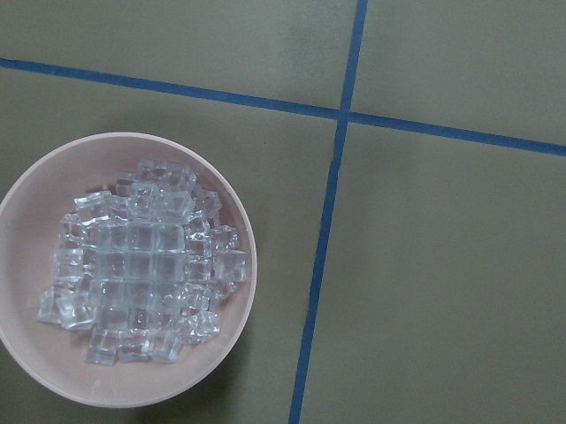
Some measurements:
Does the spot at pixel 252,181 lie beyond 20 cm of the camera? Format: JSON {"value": true}
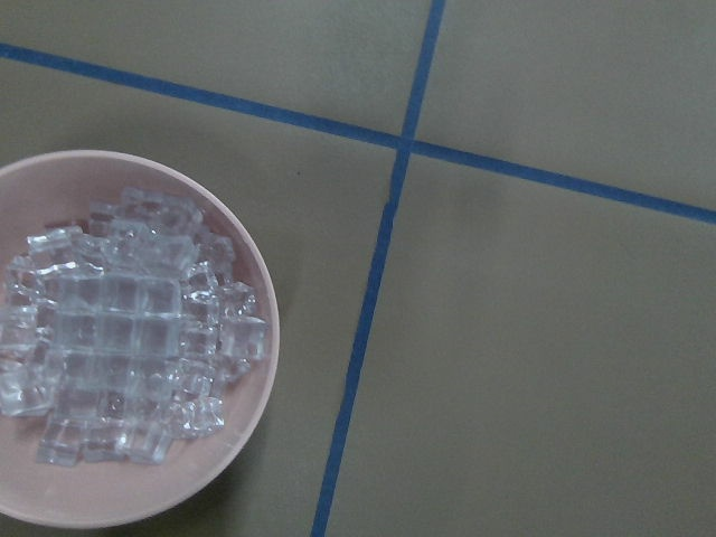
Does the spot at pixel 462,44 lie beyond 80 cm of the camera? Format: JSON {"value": false}
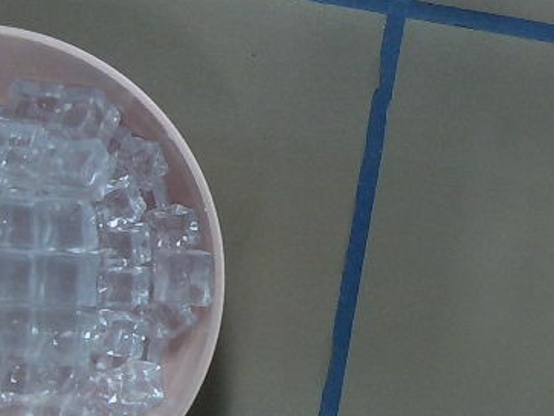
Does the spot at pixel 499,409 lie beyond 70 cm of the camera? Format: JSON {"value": false}
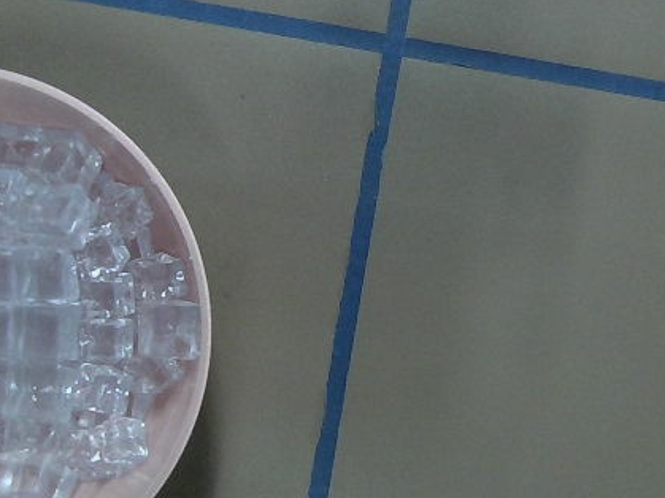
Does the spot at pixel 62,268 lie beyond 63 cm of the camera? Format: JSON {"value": false}
